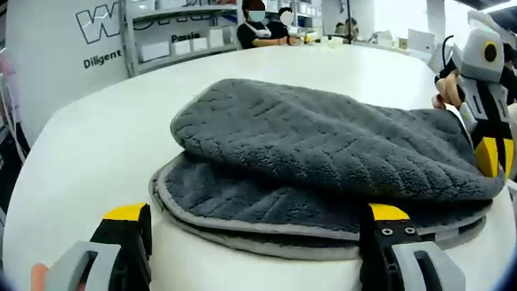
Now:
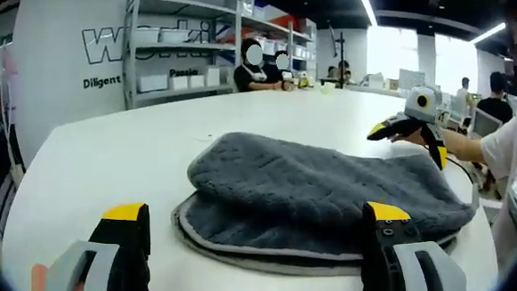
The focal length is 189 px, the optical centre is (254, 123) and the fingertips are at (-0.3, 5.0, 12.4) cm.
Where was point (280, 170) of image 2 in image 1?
[282, 117]
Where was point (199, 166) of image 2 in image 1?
[183, 119]
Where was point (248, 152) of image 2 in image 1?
[243, 99]
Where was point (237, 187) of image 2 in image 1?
[226, 141]
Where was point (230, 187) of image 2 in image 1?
[217, 141]
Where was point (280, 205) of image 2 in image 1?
[282, 161]
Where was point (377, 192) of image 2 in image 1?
[405, 148]
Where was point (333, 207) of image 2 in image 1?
[355, 162]
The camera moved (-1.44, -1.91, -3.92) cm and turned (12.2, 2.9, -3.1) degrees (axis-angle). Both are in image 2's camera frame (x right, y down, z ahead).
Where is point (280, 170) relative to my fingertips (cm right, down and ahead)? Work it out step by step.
In image 1: (282, 117)
Lens distortion: small
With the camera's turn undone = (282, 117) rotated by (-12.2, -2.9, 3.1) degrees = (272, 159)
Disparity in y = 159 - 170 = -11 px
Pixels from centre = 159 - 123 = 36 px
Depth = (focal length * move down - pixels from centre * move ahead) / disparity = (189 * (-1.91) - 36 * (-3.92)) / (-11) = (-360.99 - (-141.12)) / (-11) = -219.87 / (-11) = 20.0 cm
Right of the camera = (x - centre x) * depth / focal length = (280 - 254) * 20.0 / 189 = 2.8 cm
Down from the camera = (y - centre y) * depth / focal length = (170 - 123) * 20.0 / 189 = 5.0 cm
Offset = (right, down, depth) - fingertips = (2.8, 5.0, 20.0) - (-0.3, 5.0, 12.4) = (3.1, 0.0, 7.6) cm
Is that point where the fingertips would close? no
